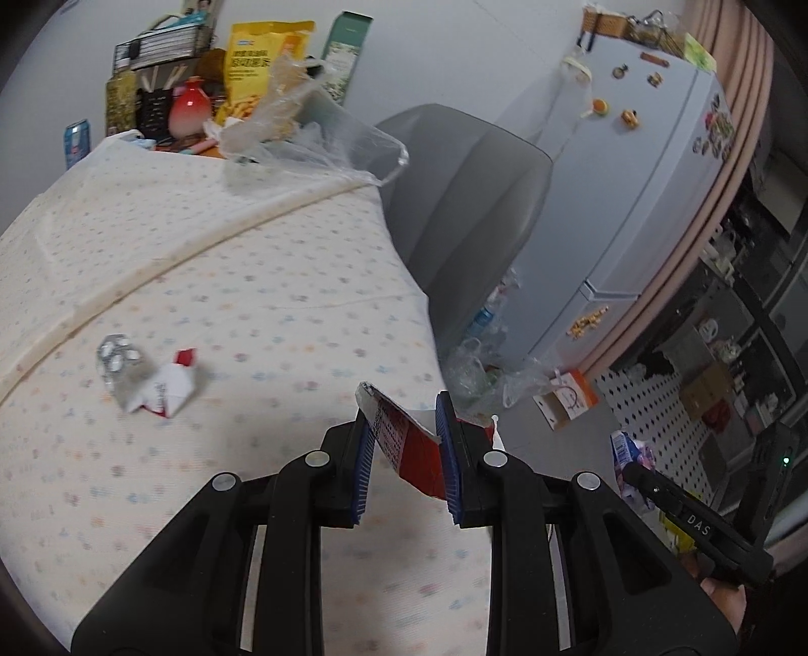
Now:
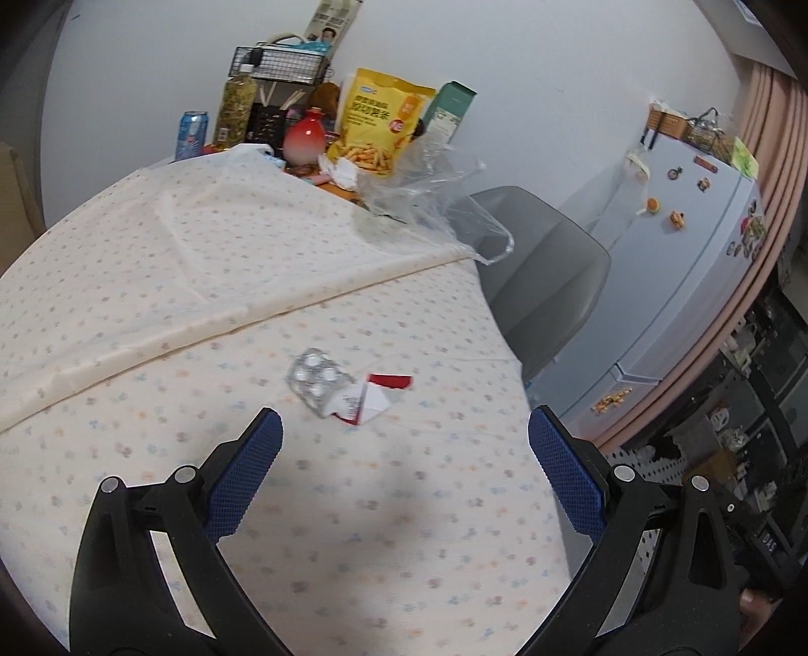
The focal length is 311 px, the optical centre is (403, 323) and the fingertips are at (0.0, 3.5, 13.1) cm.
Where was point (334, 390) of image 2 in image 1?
[139, 379]
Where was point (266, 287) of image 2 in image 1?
[106, 277]
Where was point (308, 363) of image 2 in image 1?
[103, 354]
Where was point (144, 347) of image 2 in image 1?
[8, 375]
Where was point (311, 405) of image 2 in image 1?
[117, 401]
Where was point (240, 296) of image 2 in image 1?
[82, 295]
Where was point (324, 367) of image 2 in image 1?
[113, 356]
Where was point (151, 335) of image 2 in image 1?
[13, 361]
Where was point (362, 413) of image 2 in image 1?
[168, 402]
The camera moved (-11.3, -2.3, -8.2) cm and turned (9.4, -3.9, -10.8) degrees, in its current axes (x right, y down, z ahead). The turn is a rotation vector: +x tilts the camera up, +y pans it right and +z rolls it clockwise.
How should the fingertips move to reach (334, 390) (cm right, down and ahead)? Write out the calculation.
In image 1: (139, 379)
Lens distortion: too large to triangulate
Depth ≈ 24.2 cm
Right of the camera ≈ -5.6 cm
Down from the camera ≈ 5.4 cm
From the fingertips = (right, down, depth) − fingertips = (-5.6, 5.4, 24.2) − (0.0, 3.5, 13.1) = (-5.6, 1.9, 11.1) cm
Between the fingers? no
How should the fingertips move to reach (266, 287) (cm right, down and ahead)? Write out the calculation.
In image 1: (106, 277)
Lens distortion: too large to triangulate
Depth ≈ 28.3 cm
Right of the camera ≈ -13.5 cm
Down from the camera ≈ -3.5 cm
From the fingertips = (right, down, depth) − fingertips = (-13.5, -3.5, 28.3) − (0.0, 3.5, 13.1) = (-13.5, -7.0, 15.2) cm
Between the fingers? no
